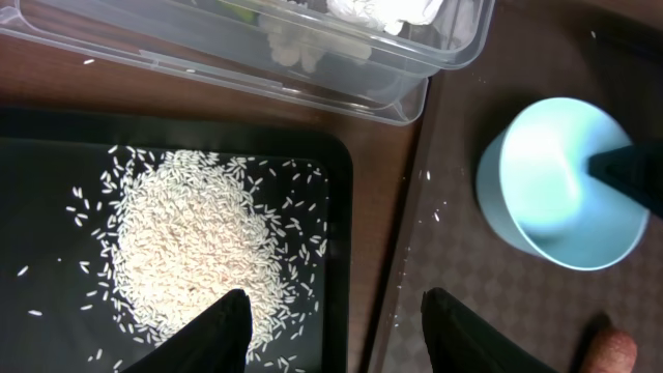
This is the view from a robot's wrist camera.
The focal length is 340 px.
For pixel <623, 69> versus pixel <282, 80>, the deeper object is pixel <623, 69>.
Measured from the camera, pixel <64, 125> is 8.4 inches away.
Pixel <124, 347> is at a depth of 8.5 inches.
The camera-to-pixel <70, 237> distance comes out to 8.7 inches.
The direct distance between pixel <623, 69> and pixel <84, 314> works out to 19.0 inches.
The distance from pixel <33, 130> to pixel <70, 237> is 2.9 inches.
